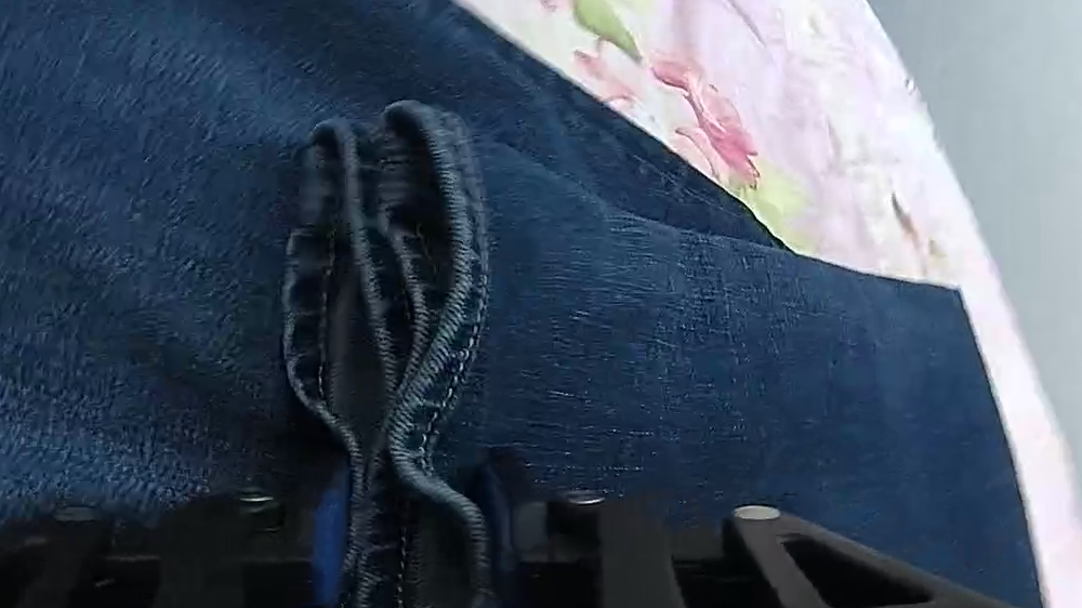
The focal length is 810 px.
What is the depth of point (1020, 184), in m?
1.78
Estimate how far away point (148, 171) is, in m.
0.14
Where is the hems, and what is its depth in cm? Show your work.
Location: (388, 285)
Endpoints: (295, 395), (458, 392)
Apparent span = sqrt((458 - 295)^2 + (395 - 392)^2) = 163 px
Actual span: about 2.9 cm
Distance from the camera = focal length * actual span / apparent span = 810 * 2.9 / 163 = 14.4 cm
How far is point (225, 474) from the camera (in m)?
0.13
